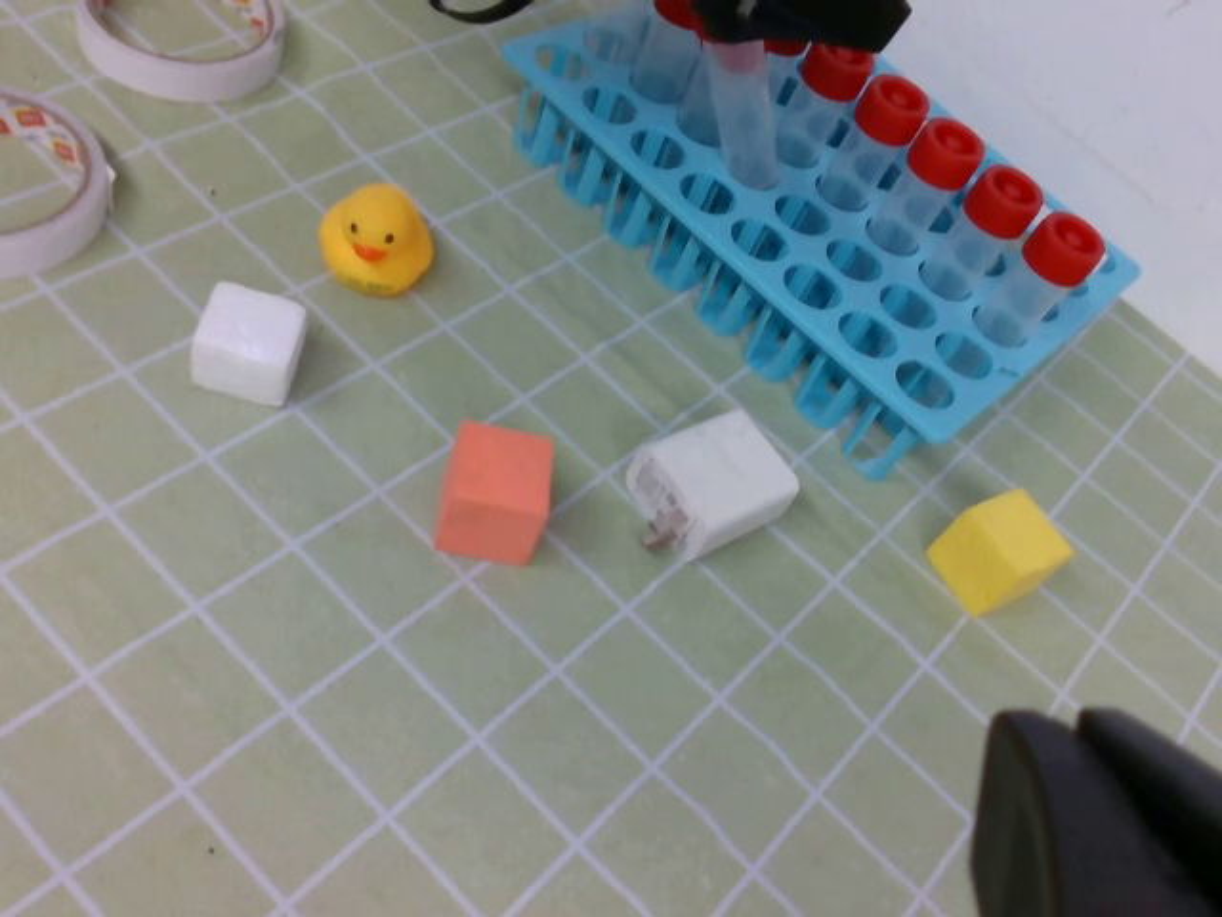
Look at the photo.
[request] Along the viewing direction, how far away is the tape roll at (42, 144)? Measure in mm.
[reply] 506 millimetres
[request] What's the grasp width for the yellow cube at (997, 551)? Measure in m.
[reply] 0.051 metres
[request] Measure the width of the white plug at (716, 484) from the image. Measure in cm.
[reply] 6.4 centimetres
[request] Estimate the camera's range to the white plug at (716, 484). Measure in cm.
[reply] 46.9 centimetres
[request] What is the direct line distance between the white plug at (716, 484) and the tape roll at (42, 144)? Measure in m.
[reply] 0.327 metres
